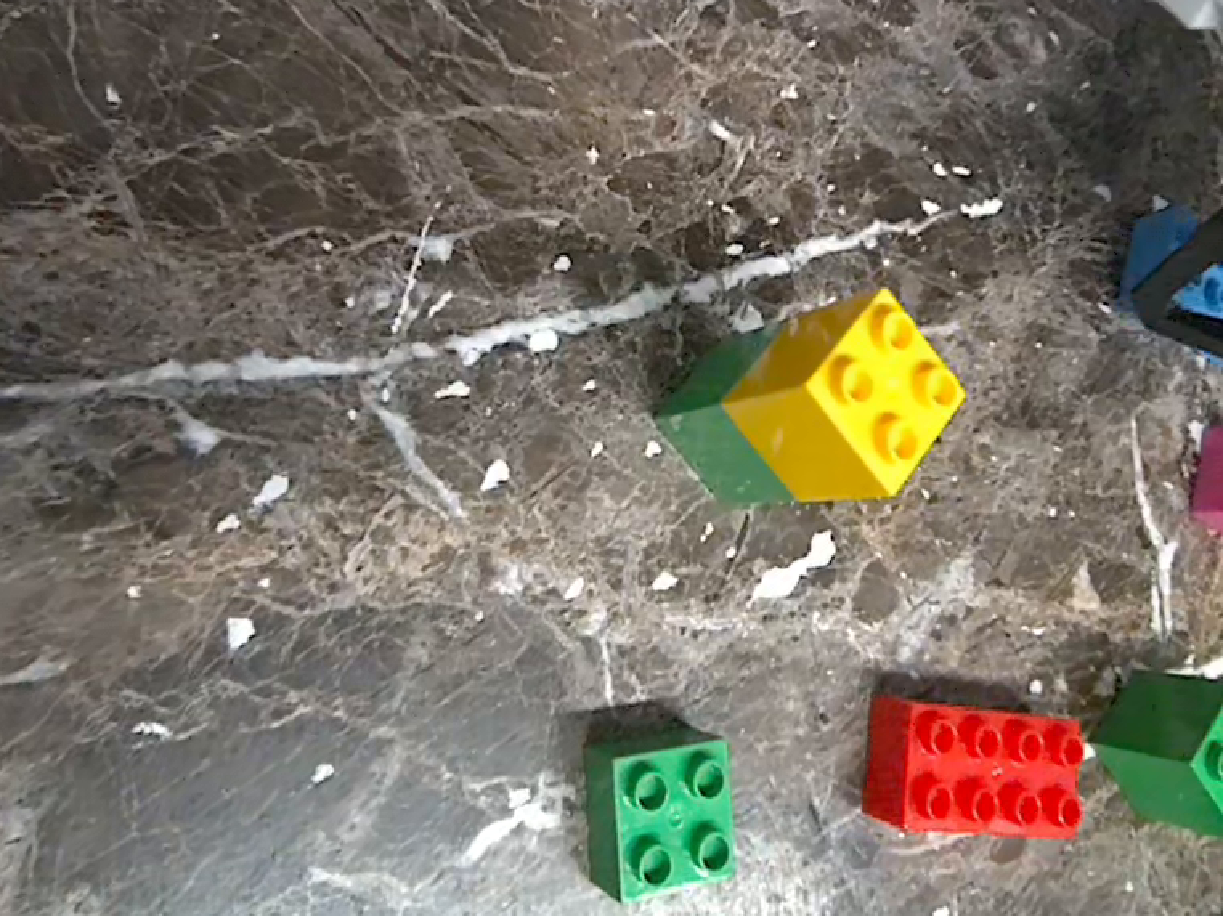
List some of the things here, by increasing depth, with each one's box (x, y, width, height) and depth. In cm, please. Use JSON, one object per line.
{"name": "yellow toy block", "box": [722, 290, 243, 212], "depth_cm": 22.8}
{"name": "green toy block", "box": [584, 723, 151, 180], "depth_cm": 26.2}
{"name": "green toy block", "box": [655, 326, 139, 183], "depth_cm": 28.1}
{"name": "red toy block", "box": [863, 696, 224, 143], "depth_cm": 29.9}

